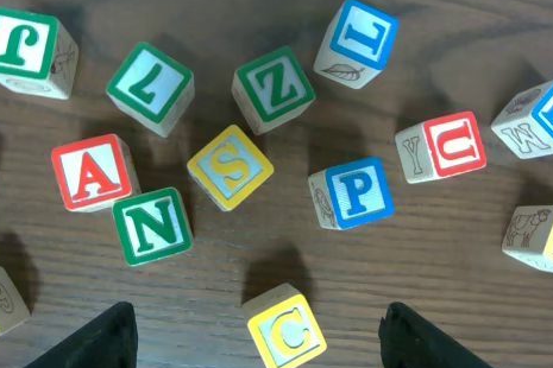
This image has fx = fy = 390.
the yellow-faced cube @ (283,327) aperture needed = 2.9 cm
the green block @ (149,214) physical width = 3.1 cm
the yellow block @ (231,166) width estimate = 3.1 cm
the blue-edged cube @ (350,186) width = 3.8 cm
